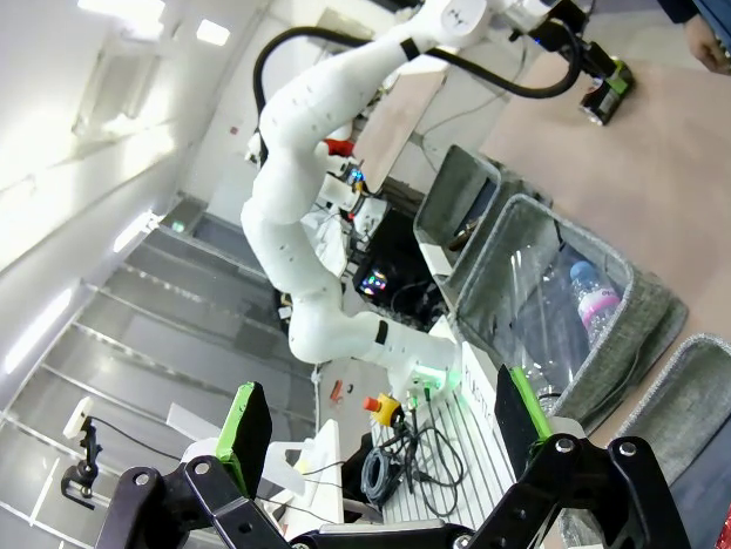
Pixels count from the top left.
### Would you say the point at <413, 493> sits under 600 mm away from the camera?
No

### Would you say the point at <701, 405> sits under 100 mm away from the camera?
No

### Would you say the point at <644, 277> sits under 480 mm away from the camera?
Yes

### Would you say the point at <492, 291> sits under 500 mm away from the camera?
No

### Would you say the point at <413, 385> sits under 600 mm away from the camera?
No

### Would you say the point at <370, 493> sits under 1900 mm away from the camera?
Yes

